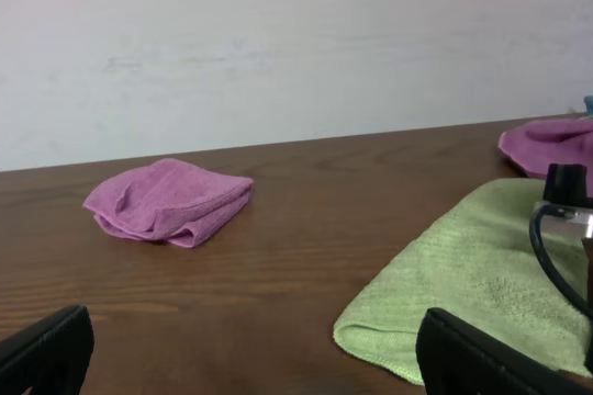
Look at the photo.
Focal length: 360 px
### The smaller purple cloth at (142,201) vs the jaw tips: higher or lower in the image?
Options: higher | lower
higher

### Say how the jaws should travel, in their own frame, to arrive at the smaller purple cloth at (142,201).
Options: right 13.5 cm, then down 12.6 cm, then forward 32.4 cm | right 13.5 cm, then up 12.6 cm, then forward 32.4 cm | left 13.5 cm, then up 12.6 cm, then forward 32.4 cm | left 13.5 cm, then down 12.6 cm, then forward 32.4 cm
left 13.5 cm, then down 12.6 cm, then forward 32.4 cm

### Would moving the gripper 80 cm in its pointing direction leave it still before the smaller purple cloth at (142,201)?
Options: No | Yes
No

